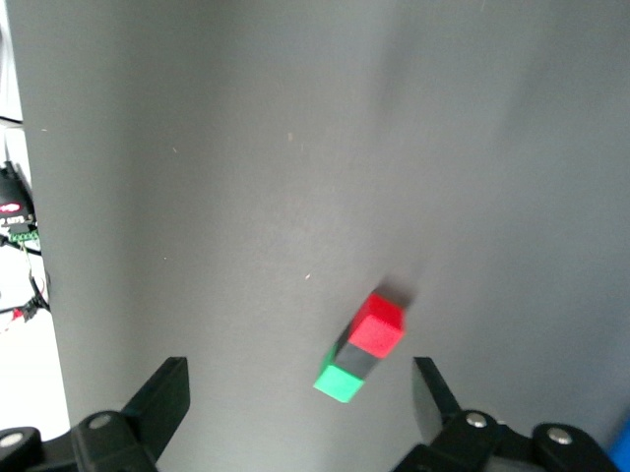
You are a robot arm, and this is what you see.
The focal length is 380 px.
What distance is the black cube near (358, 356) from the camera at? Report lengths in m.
0.347 m.

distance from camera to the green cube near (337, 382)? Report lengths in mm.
364 mm.

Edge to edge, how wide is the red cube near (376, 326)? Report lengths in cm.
4.5 cm.

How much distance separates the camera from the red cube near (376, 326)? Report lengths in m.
0.330 m.

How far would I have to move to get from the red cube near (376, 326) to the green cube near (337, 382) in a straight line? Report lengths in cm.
7.7 cm.

